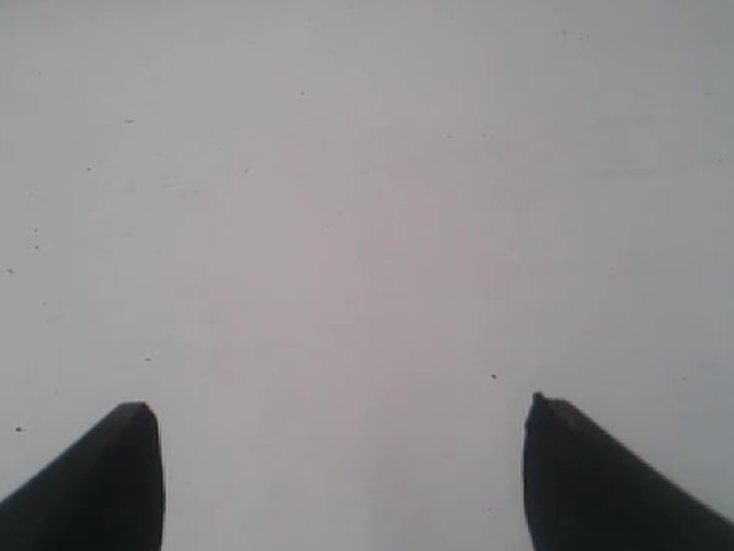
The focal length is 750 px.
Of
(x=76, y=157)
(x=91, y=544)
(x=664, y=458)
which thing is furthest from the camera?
(x=76, y=157)

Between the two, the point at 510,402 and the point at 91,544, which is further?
the point at 510,402

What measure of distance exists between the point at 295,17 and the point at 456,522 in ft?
0.983

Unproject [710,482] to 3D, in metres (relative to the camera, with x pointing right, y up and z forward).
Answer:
(0.102, -0.062, 0.235)

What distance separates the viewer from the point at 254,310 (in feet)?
0.914

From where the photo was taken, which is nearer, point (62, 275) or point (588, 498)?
point (588, 498)

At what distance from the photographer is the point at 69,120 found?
0.358m

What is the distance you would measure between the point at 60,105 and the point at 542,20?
0.844 ft

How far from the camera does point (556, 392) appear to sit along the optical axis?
25.6 cm

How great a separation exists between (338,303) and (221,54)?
0.184 meters

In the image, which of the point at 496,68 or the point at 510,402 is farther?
the point at 496,68

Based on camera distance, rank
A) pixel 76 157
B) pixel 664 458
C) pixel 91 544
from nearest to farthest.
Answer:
pixel 91 544 → pixel 664 458 → pixel 76 157

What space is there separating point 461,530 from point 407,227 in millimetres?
126

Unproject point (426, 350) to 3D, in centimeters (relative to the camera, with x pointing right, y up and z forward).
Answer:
(2.1, -2.6, 26.7)

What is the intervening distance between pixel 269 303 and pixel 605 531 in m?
0.201

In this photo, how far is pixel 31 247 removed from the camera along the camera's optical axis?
0.983 feet

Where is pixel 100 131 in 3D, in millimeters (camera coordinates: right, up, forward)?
(-126, 68, 352)

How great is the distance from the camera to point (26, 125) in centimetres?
35.5

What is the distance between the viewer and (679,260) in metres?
0.296

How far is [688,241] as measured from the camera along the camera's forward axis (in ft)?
0.992

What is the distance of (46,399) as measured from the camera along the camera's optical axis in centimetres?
25.3

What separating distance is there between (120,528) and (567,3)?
0.402 meters

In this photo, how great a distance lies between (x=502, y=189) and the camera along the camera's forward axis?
32.4cm
